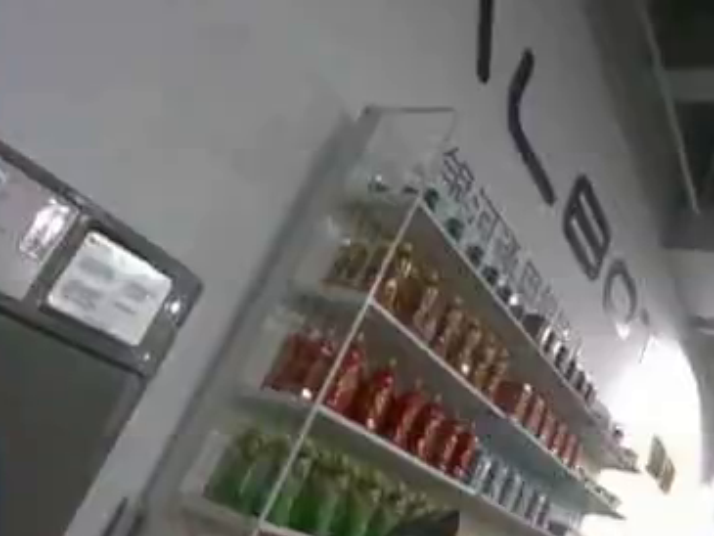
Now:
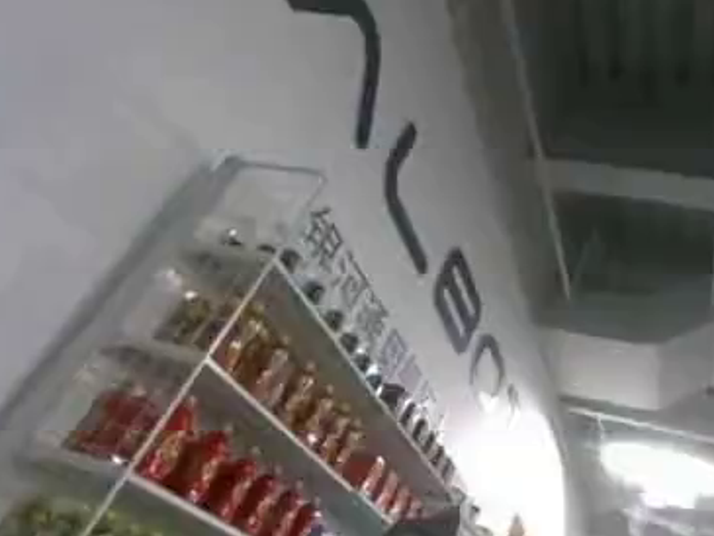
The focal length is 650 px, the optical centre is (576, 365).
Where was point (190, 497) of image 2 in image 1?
[369, 425]
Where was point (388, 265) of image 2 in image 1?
[517, 197]
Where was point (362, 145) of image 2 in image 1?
[484, 78]
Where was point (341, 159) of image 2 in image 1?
[467, 95]
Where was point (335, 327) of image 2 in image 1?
[476, 262]
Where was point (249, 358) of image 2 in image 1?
[404, 297]
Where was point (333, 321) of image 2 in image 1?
[474, 256]
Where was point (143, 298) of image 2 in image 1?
[310, 248]
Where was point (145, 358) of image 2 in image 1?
[318, 304]
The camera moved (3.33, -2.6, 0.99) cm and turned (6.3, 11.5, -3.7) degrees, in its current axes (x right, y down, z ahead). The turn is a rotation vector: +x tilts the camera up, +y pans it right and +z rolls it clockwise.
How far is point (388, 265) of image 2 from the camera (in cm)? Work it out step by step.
Match in image 1: (517, 197)
Lens distortion: small
Corrected for the turn = (517, 197) rotated by (-6.3, -11.5, 3.7) degrees = (393, 259)
Shift in y = 259 - 265 = -6 px, too small to triangulate
Depth by eye ~ 289.4 cm
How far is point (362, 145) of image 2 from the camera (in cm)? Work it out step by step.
Match in image 1: (484, 78)
Lens distortion: small
Corrected for the turn = (484, 78) rotated by (-6.3, -11.5, 3.7) degrees = (369, 139)
Shift in x = 369 - 362 = 7 px, too small to triangulate
Depth by eye ~ 253.2 cm
